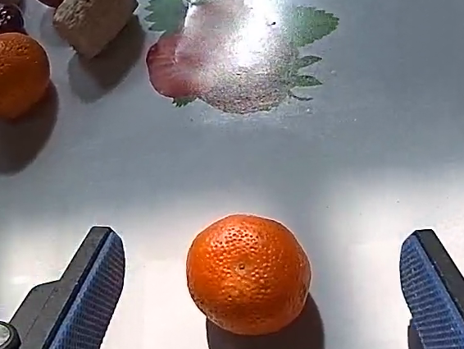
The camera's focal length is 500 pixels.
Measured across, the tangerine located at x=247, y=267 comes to 3cm.
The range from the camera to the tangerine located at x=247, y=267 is 11cm.
